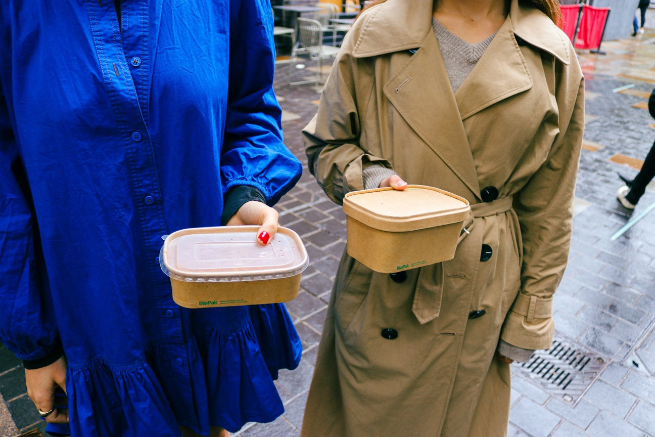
The kraft paper food container at <232, 266> is how far from the trench coat sleeve at <548, 219>, in centimeters? 61.7 cm
The point at <22, 257> is how far from the trench coat lapel at <433, 108>, in centimeters? 67.4 cm
The point at <335, 177> is how far from the point at <112, 194>, in centimeters? 41.2 cm
If I'm looking through this camera, how far away is the kraft paper food container at <232, 266>, in centimeters? 97.8 cm
